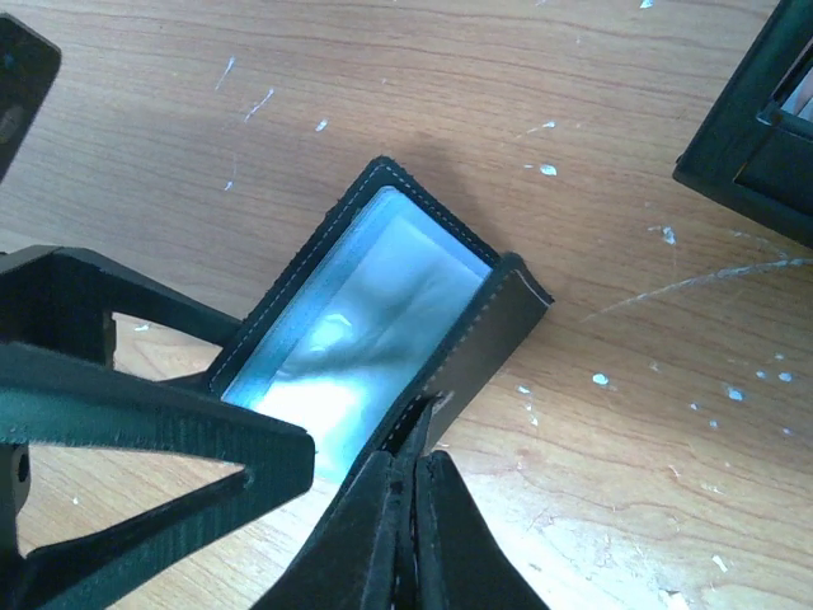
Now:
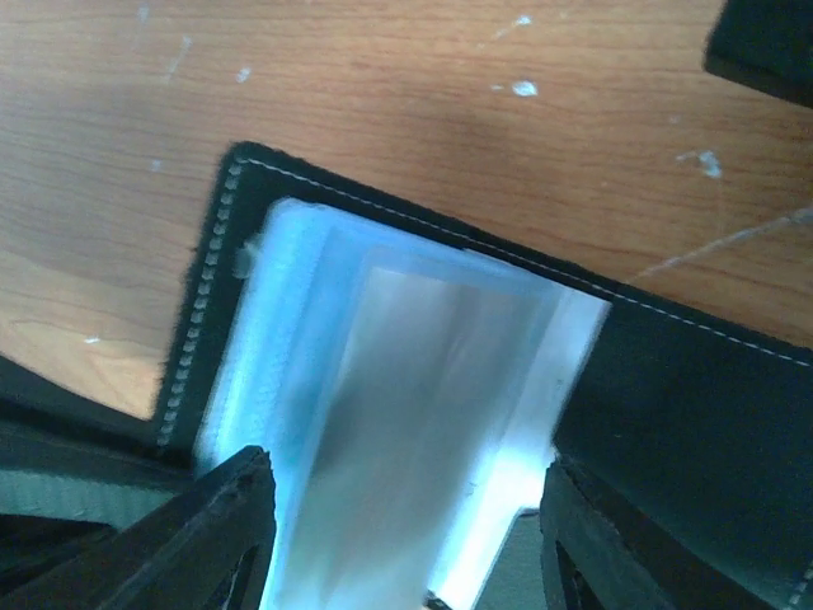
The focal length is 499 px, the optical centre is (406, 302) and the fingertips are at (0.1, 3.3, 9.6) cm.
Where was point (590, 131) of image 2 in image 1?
[592, 204]
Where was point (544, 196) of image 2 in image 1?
[558, 244]
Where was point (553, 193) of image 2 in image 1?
[564, 243]
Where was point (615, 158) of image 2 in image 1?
[608, 224]
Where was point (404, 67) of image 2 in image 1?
[459, 142]
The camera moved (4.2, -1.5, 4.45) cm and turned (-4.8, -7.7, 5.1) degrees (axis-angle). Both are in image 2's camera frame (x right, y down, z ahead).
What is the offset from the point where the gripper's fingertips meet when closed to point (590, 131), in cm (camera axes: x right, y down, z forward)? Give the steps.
Same point in image 1: (592, 204)
Lens distortion: small
Without the rotation = (592, 204) rotated by (4.8, 7.7, -5.1) degrees = (666, 131)
Parallax in x = 666 − 590 = 76 px
Pixels from centre = 666 − 406 = 260 px
Depth = (focal length × move right − pixels from centre × move ahead) ÷ parallax = (499 × 4.2 − 260 × 4.45) ÷ 76 = (2095.8 − 1157) ÷ 76 = 938.8 ÷ 76 = 12.4 cm
Right of the camera = (x − centre x) × depth ÷ focal length = (590 − 406) × 12.4 ÷ 499 = 4.6 cm
Down from the camera = (y − centre y) × depth ÷ focal length = (131 − 302) × 12.4 ÷ 499 = -4.2 cm
Offset = (right, down, depth) − fingertips = (4.6, -4.2, 12.4) − (0.1, 3.3, 9.6) = (4.5, -7.5, 2.8) cm
Between the fingers? no
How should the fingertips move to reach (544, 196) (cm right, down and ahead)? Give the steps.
Same point in image 1: (558, 244)
Lens distortion: small
Without the rotation = (558, 244) rotated by (4.8, 7.7, -5.1) degrees = (630, 180)
Parallax in x = 630 − 544 = 86 px
Pixels from centre = 630 − 406 = 224 px
Depth = (focal length × move right − pixels from centre × move ahead) ÷ parallax = (499 × 4.2 − 224 × 4.45) ÷ 86 = (2095.8 − 996.8) ÷ 86 = 1099 ÷ 86 = 12.8 cm
Right of the camera = (x − centre x) × depth ÷ focal length = (544 − 406) × 12.8 ÷ 499 = 3.5 cm
Down from the camera = (y − centre y) × depth ÷ focal length = (196 − 302) × 12.8 ÷ 499 = -2.7 cm
Offset = (right, down, depth) − fingertips = (3.5, -2.7, 12.8) − (0.1, 3.3, 9.6) = (3.4, -6.0, 3.2) cm
Between the fingers? no
